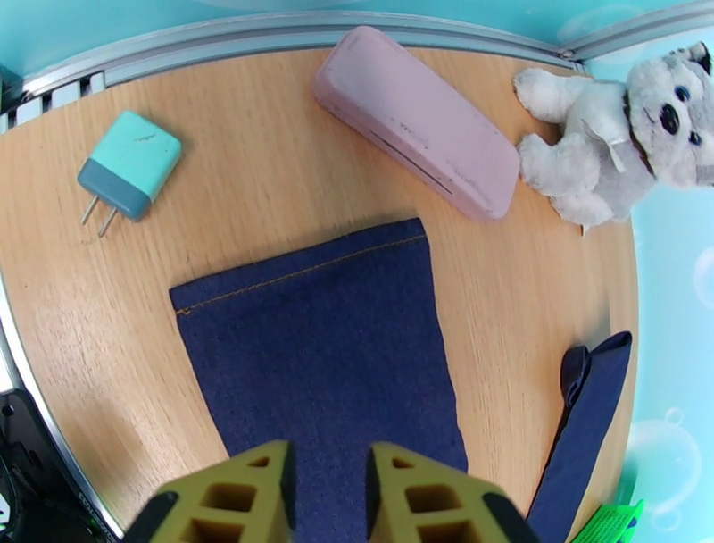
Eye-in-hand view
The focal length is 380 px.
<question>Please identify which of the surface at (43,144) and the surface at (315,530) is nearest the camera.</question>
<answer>The surface at (43,144)</answer>
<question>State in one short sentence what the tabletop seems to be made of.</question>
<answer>The tabletop seems to be made of light-coloured wood.</answer>
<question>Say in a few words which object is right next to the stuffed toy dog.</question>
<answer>The pink case</answer>
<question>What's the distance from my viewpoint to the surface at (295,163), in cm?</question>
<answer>21.4 centimetres</answer>
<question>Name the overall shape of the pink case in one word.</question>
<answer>Rectangular</answer>
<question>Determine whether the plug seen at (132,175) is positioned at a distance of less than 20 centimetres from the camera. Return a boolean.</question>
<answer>True</answer>
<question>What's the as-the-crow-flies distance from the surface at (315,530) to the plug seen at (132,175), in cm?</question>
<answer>25.2 centimetres</answer>
